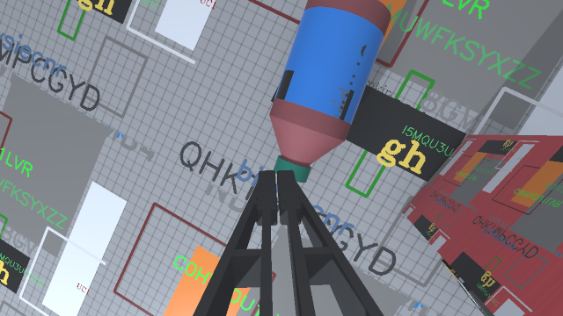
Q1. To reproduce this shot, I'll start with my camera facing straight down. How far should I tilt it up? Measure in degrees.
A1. 11°.

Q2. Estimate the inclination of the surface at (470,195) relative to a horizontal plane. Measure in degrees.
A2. 90°.

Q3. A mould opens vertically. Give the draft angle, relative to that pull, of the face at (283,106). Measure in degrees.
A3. 53°.

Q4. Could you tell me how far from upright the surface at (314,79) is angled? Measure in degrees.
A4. 83°.

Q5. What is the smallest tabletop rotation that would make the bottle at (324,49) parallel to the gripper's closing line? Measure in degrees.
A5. 70°.

